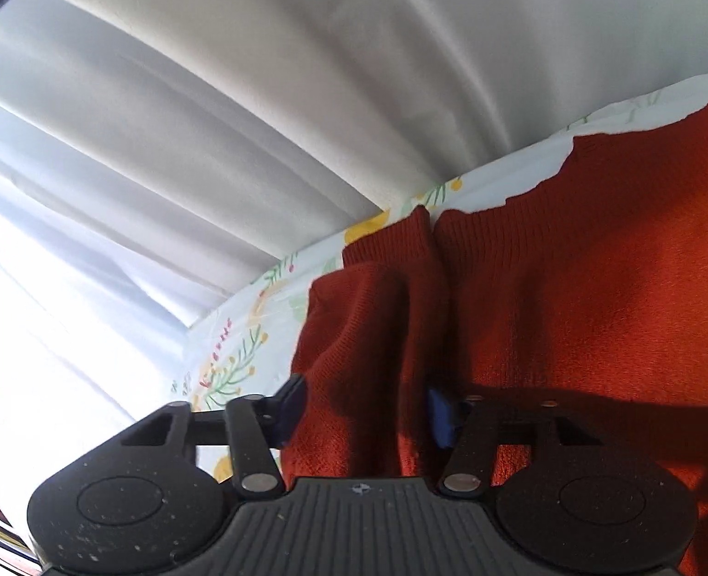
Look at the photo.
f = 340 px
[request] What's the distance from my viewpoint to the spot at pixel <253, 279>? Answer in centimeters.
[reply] 49.9
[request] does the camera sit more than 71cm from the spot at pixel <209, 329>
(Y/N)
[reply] N
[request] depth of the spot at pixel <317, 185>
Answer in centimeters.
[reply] 32.7
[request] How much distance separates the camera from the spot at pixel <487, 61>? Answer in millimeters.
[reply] 196
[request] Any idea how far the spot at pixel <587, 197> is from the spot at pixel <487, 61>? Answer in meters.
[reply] 0.133
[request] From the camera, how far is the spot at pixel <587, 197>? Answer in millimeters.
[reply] 140
